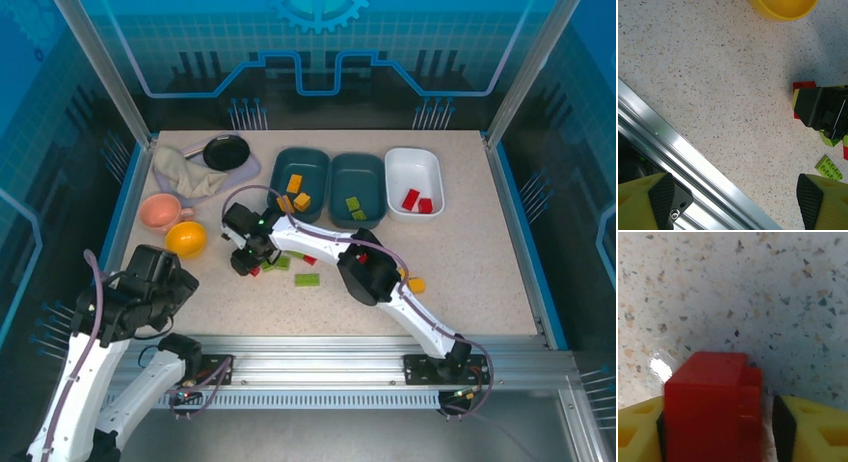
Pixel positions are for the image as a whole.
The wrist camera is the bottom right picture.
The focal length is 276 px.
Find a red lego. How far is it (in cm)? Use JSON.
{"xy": [706, 416], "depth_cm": 7.2}
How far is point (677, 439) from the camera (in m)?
0.07
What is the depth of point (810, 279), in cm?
9.0
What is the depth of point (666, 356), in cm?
10.4
